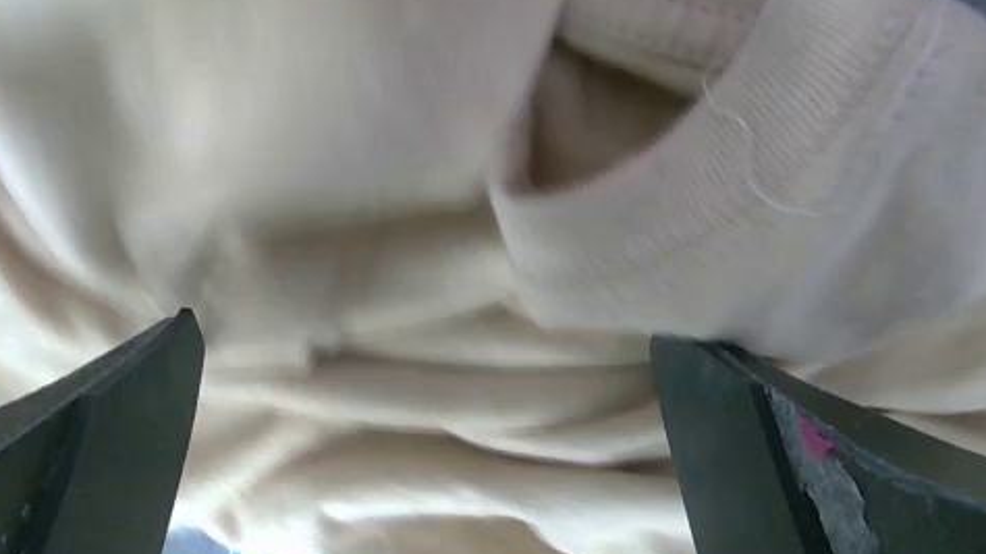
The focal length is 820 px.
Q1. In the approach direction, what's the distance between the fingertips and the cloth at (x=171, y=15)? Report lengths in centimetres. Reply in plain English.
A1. In the gripper's forward direction, the gap from the tips to the cloth at (x=171, y=15) measures 4.2cm.

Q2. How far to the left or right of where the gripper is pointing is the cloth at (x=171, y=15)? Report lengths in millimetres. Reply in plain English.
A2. The left-right offset of the cloth at (x=171, y=15) with respect to the end effector is 46mm to the left.

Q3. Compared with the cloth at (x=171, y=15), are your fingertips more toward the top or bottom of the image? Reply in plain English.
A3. The fingertips are nearer the bottom of the image than the cloth at (x=171, y=15).

